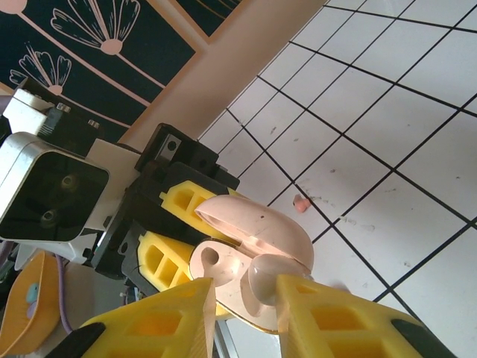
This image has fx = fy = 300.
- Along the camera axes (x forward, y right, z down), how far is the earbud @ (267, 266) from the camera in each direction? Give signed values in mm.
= (90, 9, 26)
